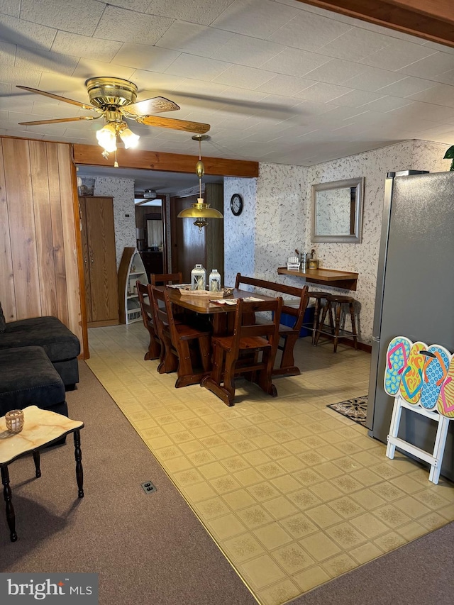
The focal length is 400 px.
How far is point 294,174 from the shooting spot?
5621 mm

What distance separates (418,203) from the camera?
2.35 meters

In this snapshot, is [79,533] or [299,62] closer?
[79,533]

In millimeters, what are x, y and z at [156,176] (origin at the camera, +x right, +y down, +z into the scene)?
(-1183, -2116, 6750)

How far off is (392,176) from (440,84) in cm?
73

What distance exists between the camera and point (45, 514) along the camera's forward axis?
1986 mm

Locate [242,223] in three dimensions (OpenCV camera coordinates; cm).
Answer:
(23, -115, 581)

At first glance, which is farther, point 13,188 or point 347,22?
point 13,188

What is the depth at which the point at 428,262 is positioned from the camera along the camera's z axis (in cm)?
231

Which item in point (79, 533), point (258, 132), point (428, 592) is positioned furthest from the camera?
point (258, 132)

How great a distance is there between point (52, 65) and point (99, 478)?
2.37 metres

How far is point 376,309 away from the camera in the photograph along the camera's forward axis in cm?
265

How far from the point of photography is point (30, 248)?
4195 mm

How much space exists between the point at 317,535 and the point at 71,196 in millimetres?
3918

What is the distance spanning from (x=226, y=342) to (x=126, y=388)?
104cm

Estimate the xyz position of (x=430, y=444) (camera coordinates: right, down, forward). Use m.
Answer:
(1.19, 0.83, 2.36)

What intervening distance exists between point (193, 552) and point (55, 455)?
4.00 ft

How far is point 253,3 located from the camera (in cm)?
171

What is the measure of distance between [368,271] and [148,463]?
3447mm

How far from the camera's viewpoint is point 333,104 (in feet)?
9.81

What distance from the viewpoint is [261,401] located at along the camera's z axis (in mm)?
3365

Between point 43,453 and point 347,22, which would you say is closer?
point 347,22

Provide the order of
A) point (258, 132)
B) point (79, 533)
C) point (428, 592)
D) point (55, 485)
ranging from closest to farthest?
1. point (428, 592)
2. point (79, 533)
3. point (55, 485)
4. point (258, 132)
